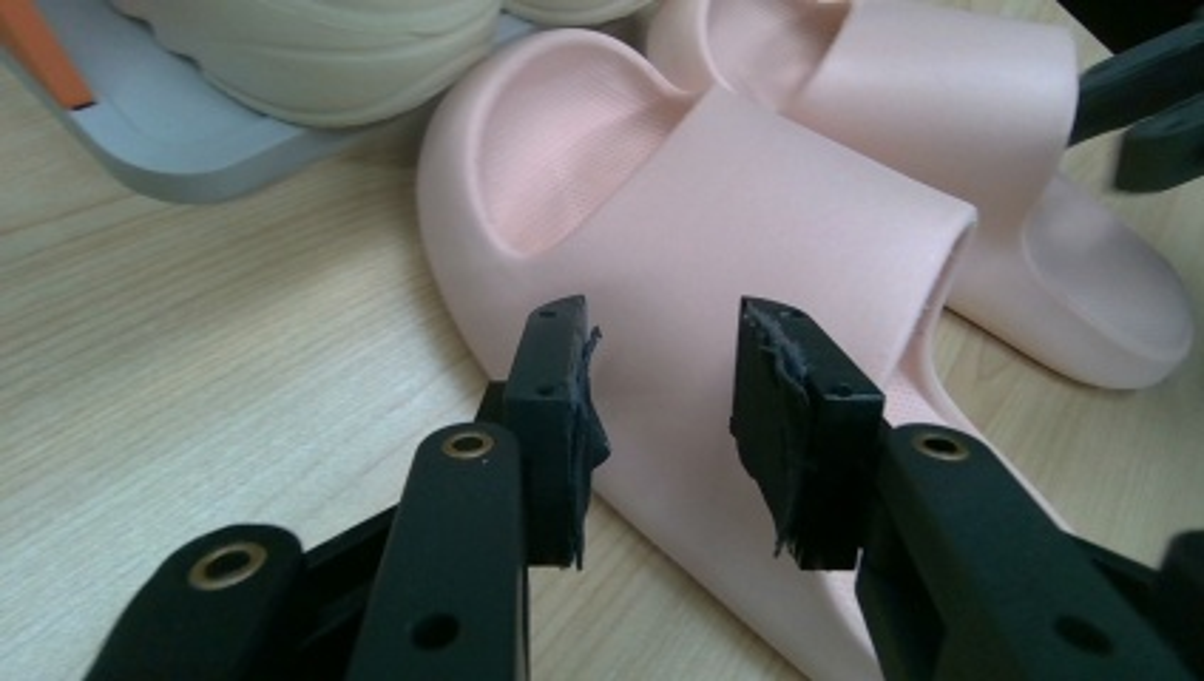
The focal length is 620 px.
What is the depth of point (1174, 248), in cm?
34.2
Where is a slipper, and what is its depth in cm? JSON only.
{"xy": [626, 191], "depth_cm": 14.6}
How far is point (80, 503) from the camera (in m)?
0.127
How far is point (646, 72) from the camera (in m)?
0.189
